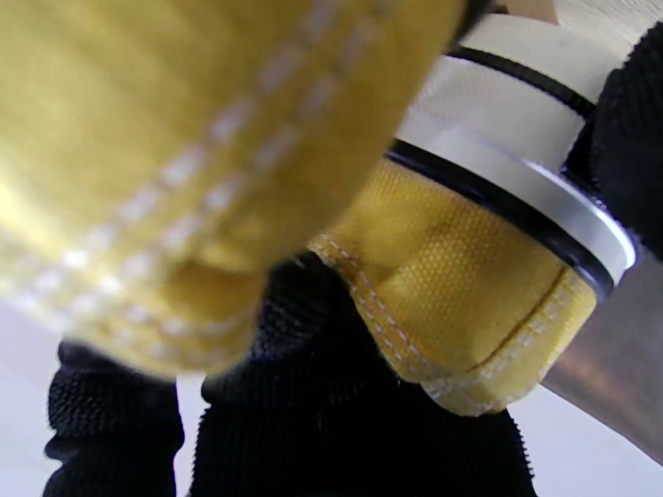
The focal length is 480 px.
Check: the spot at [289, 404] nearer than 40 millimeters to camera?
no
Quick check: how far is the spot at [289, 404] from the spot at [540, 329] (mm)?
47 millimeters
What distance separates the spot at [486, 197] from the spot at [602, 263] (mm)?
24 millimeters
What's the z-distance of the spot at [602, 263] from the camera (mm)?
85 millimeters
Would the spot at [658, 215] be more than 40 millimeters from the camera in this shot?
yes
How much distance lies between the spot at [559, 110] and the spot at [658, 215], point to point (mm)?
27 millimeters
